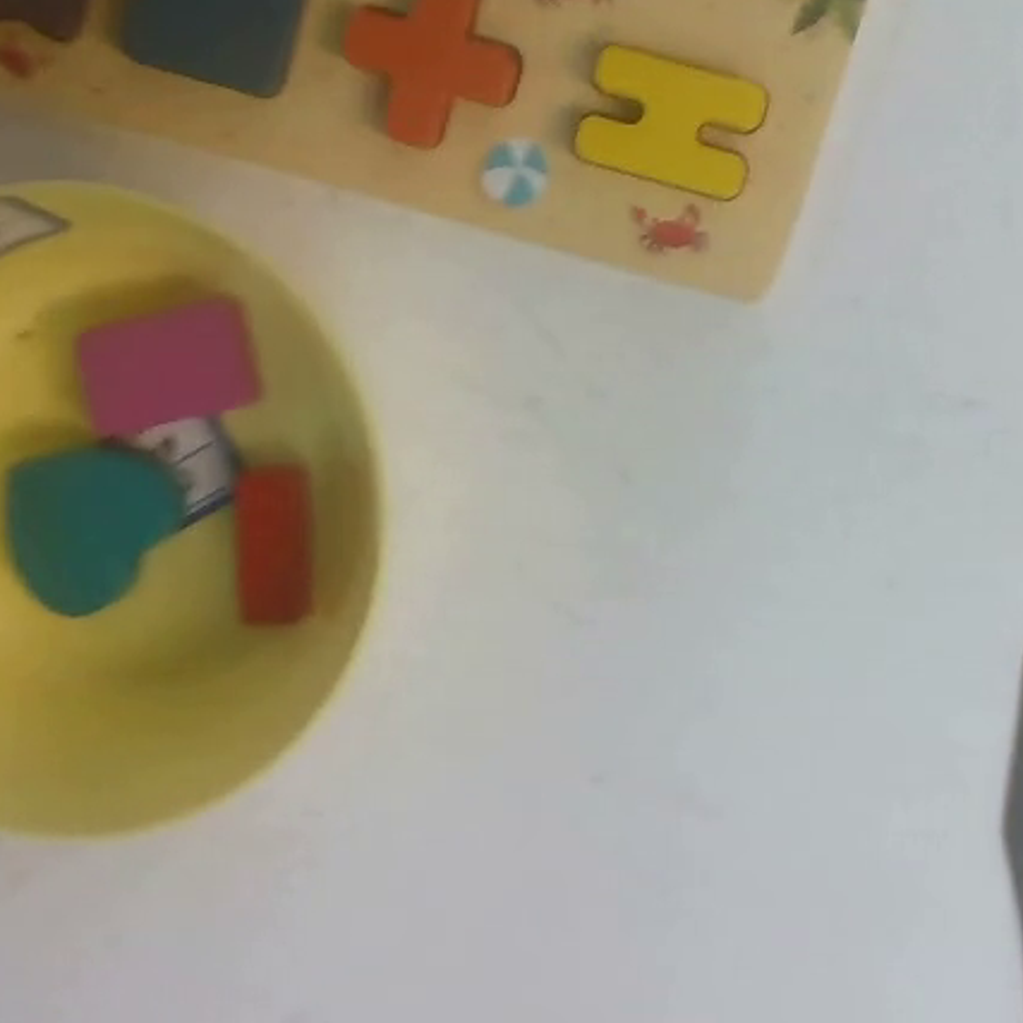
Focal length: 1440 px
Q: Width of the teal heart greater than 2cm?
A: yes
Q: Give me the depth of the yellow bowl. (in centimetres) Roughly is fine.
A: about 30cm
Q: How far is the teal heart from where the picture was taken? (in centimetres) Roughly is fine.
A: about 30cm
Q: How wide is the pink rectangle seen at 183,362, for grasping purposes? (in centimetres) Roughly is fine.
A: about 2cm
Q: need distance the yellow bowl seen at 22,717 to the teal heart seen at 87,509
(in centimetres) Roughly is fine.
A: about 4cm
